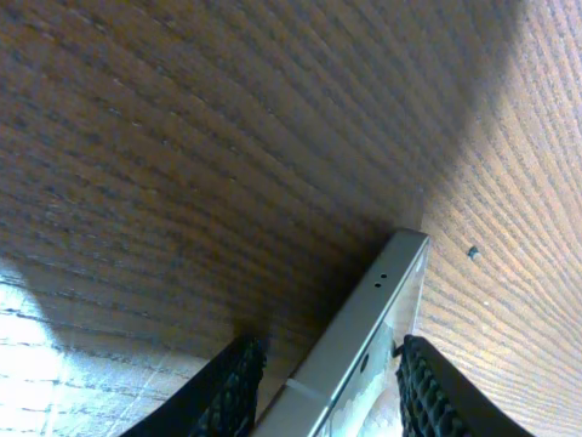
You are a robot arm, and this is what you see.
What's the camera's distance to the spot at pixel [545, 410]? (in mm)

It's 246 mm away.

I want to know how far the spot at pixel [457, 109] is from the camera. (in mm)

86 mm, roughly.

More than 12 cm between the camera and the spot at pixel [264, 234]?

No

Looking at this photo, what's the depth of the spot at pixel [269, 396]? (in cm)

Depth: 11.0 cm.

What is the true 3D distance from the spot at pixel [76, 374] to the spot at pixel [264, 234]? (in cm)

They're about 4.5 cm apart.

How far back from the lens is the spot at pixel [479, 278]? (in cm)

It's roughly 12.6 cm from the lens.

